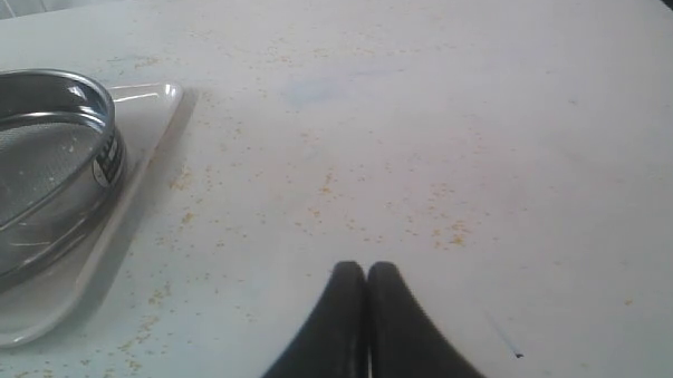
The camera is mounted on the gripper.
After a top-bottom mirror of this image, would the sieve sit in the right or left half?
left
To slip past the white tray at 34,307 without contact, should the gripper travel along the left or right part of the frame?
right
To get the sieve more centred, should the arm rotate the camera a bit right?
no
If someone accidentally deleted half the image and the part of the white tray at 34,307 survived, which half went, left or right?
right
